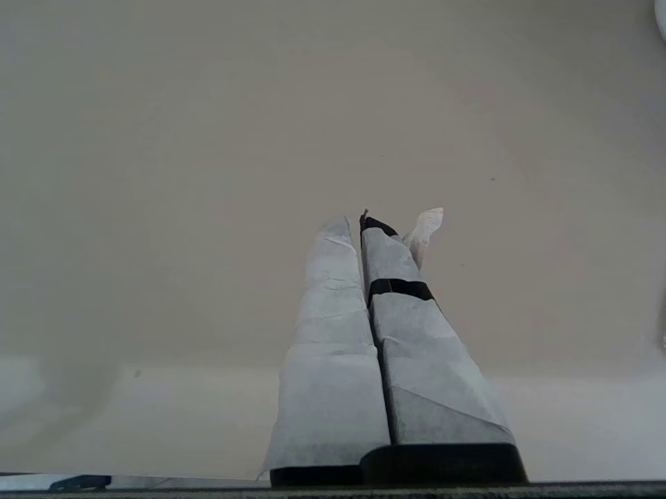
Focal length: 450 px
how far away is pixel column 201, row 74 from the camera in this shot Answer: Estimated at 0.277m.
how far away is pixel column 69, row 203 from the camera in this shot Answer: Estimated at 0.256m.
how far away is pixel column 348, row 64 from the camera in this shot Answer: Estimated at 0.286m.
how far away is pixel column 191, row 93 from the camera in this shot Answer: Estimated at 0.275m.
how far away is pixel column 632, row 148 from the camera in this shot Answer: Estimated at 0.277m.
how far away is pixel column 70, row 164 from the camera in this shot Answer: Estimated at 0.261m.
